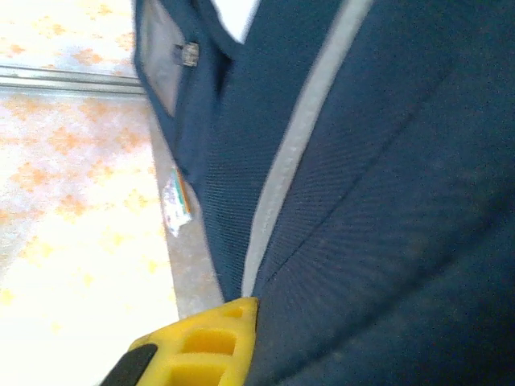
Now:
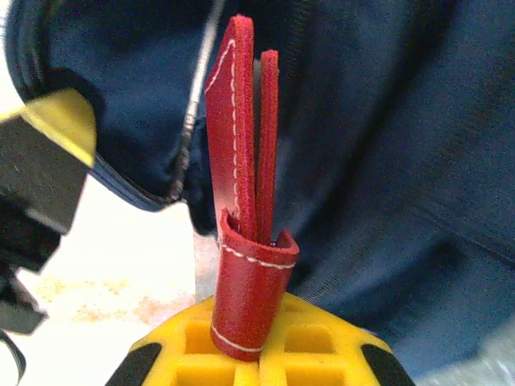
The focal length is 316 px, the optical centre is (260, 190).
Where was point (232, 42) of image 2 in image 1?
moved
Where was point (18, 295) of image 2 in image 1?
moved
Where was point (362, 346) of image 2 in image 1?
on the gripper
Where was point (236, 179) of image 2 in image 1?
moved
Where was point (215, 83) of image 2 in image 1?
moved
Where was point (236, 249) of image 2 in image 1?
moved
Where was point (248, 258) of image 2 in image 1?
moved
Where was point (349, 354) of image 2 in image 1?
on the gripper
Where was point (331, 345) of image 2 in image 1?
on the gripper
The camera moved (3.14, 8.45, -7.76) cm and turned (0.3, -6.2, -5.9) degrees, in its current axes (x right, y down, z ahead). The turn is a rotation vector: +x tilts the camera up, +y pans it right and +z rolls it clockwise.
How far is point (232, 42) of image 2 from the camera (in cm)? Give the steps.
Match in image 1: it moved, so can't triangulate
Estimated depth: about 6.1 cm
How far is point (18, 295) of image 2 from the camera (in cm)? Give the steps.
Match in image 1: it moved, so can't triangulate
Estimated depth: about 12.5 cm
